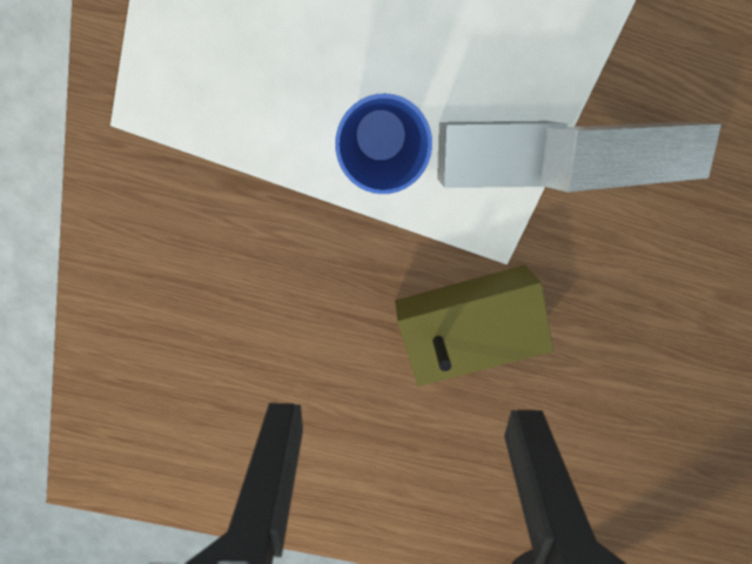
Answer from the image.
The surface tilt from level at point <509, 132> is 0 degrees.
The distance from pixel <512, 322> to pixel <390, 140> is 188 mm.
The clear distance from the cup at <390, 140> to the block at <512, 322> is 121 mm.
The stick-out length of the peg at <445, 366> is 43 mm.
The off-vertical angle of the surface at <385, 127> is 90 degrees.
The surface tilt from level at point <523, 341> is 0 degrees.
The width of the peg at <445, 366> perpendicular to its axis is 10 mm.
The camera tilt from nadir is 21 degrees.
